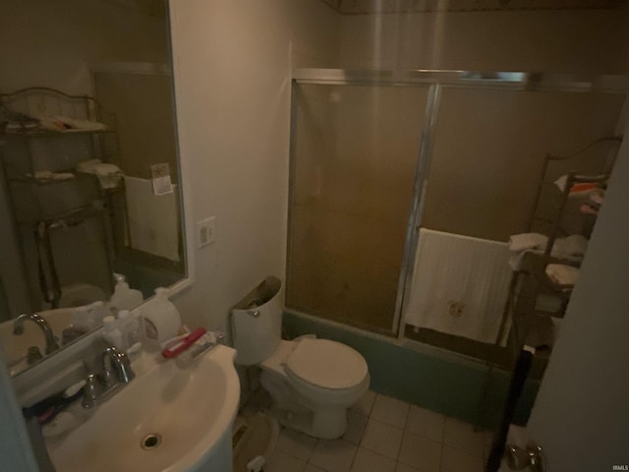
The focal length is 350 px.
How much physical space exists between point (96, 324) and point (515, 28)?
2.55m

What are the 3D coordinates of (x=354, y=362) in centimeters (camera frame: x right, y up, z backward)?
(20, -63, -176)

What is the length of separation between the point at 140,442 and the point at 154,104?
3.43 ft

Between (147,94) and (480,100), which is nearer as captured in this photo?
(147,94)

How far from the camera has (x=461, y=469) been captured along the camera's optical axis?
67.1 inches

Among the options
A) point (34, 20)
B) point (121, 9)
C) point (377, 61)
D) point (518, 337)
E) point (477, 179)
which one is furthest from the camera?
point (377, 61)

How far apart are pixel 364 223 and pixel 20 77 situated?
178 cm

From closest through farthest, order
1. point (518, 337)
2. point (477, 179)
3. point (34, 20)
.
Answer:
point (34, 20) → point (518, 337) → point (477, 179)

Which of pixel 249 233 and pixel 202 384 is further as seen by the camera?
pixel 249 233

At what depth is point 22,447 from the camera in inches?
19.1

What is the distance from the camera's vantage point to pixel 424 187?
1789mm

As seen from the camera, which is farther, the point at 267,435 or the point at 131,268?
the point at 267,435

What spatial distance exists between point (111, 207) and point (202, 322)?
2.09 ft

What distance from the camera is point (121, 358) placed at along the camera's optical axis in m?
0.97

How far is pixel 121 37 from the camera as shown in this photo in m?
1.04

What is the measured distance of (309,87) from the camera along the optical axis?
1.92 metres

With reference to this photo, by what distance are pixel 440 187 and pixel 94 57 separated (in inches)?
65.7

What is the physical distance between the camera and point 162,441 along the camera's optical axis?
3.38ft

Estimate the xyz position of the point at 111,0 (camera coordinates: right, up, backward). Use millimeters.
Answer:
(-571, 662, -994)

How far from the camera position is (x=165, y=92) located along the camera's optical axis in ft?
3.87

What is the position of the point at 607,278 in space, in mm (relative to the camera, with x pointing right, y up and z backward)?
(457, -67, -551)

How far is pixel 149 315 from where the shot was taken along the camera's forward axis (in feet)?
3.67

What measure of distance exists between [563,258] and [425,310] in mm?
715
